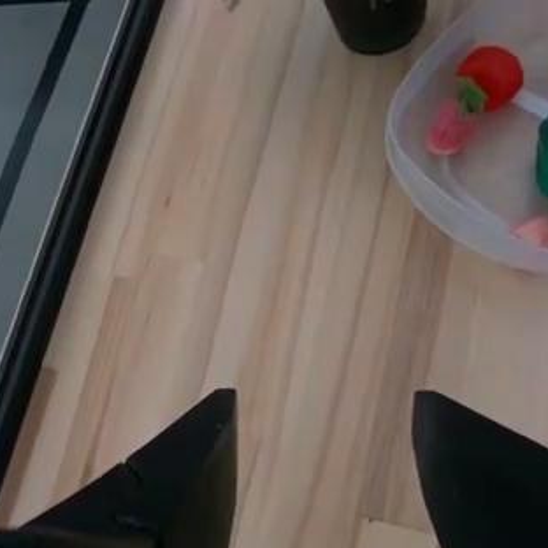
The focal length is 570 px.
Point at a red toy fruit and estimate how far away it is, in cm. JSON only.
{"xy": [490, 71], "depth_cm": 34.4}
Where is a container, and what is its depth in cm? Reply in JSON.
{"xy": [471, 190], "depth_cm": 36.2}
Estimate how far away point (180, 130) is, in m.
0.450
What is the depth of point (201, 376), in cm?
38.1
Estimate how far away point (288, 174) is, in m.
0.408
